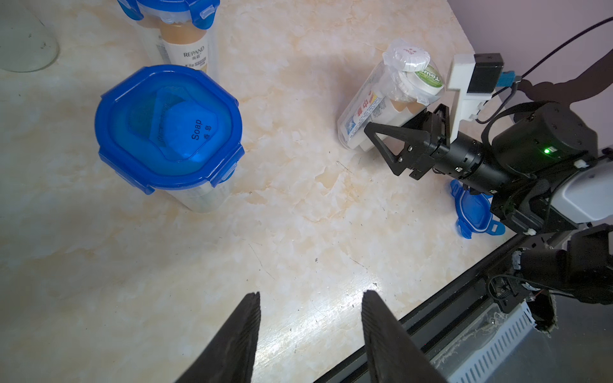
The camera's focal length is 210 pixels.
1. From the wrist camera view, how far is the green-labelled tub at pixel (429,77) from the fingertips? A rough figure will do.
260 millimeters
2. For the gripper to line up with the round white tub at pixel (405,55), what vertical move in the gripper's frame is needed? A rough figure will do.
100 millimeters up
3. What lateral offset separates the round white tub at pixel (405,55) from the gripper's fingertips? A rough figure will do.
109 millimeters to the right
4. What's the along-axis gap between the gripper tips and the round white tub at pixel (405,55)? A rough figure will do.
214 millimeters
